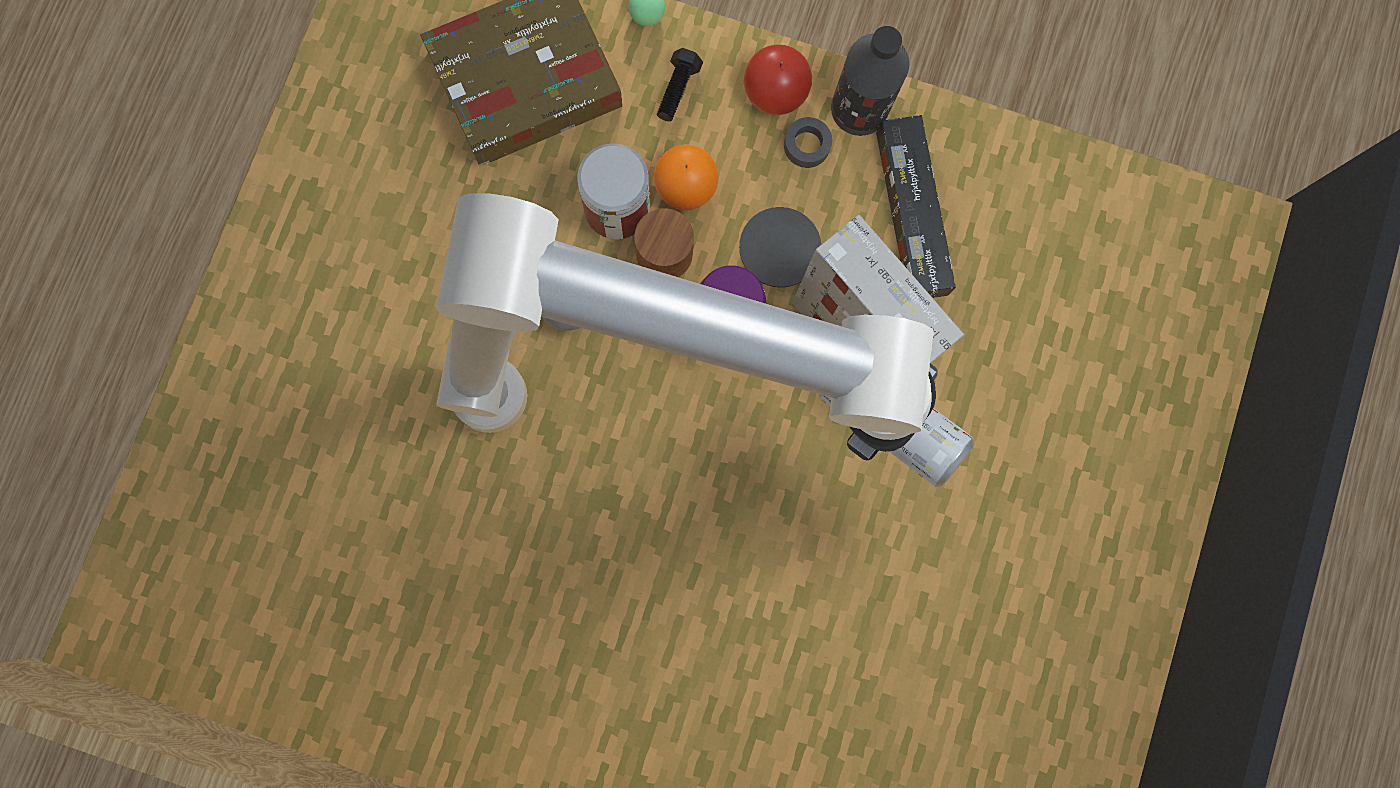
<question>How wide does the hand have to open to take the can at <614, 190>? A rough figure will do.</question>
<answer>Looks like 7cm.</answer>
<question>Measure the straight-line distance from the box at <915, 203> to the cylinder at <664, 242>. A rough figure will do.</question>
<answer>It comes to 28cm.</answer>
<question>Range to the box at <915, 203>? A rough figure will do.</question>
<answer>Depth: 131cm.</answer>
